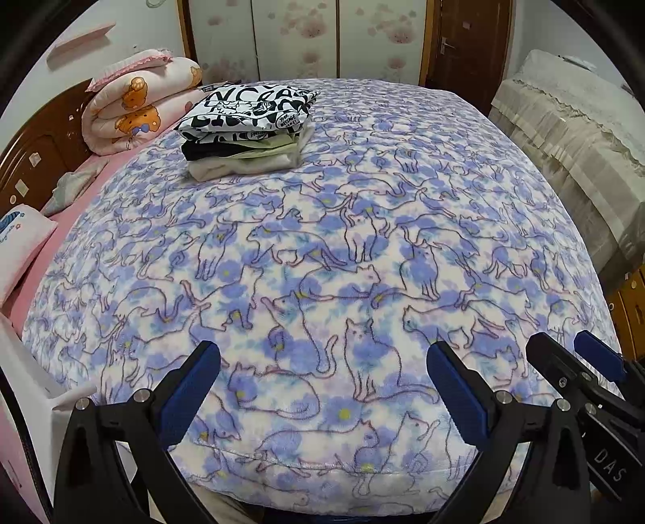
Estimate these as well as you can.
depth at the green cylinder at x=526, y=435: no green cylinder in this image
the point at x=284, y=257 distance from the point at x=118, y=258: 14.0 inches
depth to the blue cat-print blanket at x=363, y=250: 14.7 inches
